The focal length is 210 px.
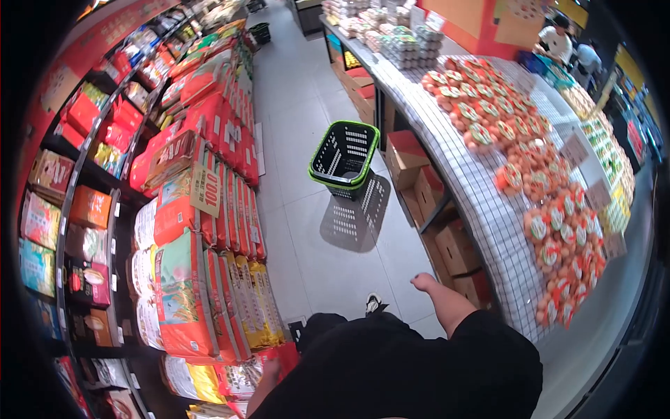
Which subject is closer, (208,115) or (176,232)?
(176,232)

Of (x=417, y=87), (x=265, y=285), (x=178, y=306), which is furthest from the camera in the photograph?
(x=265, y=285)

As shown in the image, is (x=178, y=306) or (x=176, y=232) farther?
(x=176, y=232)

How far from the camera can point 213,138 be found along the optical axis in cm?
123.6

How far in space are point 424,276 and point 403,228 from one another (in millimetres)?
906

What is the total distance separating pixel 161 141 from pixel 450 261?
8.180 feet

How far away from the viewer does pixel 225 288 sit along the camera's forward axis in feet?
3.273

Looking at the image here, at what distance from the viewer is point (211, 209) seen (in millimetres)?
1032

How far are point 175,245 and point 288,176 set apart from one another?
1246 millimetres

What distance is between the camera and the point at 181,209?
2.759 ft

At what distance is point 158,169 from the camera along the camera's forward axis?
870 mm

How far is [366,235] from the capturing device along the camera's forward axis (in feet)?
5.382

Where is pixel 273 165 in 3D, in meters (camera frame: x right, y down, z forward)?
(-0.704, -0.460, 2.015)

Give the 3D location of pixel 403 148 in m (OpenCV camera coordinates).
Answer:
(0.388, -0.417, 1.330)

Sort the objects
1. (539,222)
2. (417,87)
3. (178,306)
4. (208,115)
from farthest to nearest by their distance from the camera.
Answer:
(208,115)
(417,87)
(178,306)
(539,222)

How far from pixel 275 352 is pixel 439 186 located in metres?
1.449

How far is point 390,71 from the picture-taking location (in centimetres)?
100.0

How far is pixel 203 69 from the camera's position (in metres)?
1.406

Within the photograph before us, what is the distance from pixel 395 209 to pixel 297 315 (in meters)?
1.135

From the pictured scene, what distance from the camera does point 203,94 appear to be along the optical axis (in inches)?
55.24

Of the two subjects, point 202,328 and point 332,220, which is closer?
point 202,328

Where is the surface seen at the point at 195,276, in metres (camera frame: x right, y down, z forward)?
(-0.687, 0.297, 0.776)

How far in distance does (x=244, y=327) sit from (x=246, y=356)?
203 mm
